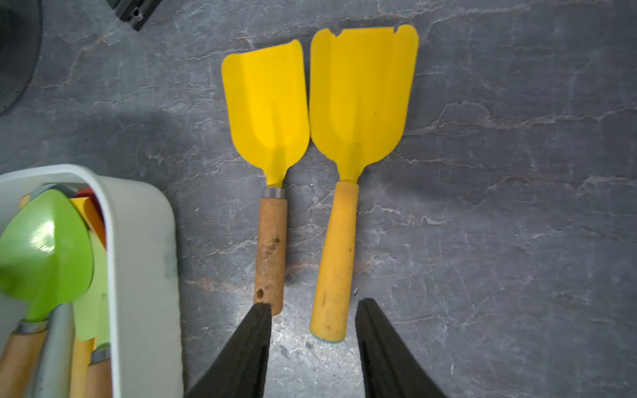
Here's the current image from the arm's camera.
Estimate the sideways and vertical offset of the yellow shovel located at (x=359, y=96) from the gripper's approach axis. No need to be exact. It's 3 centimetres to the right and 8 centimetres up.
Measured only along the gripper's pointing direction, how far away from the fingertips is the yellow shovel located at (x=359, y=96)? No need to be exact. 11 centimetres along the approach axis.
